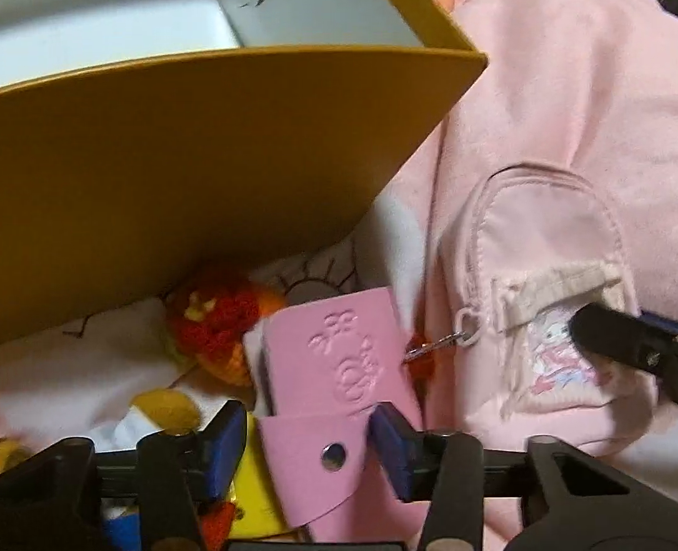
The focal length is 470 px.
> I need to know which is nearer the camera, the box near (94, 186) or the yellow card near (257, 505).
The box
> Guess how far the pink embossed wallet near (344, 361) is from the lens.
160 mm
> camera to point (399, 35) distance pls
151 mm
> Checking: how far is the red-orange knitted toy near (219, 323) from my camera right now?
151 mm
